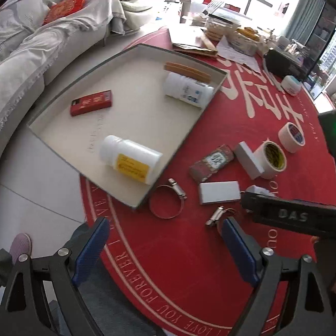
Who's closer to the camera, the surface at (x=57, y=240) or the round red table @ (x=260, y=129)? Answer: round red table @ (x=260, y=129)
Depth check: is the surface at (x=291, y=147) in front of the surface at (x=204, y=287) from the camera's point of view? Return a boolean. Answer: false
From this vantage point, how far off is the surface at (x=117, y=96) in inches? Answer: 9.1
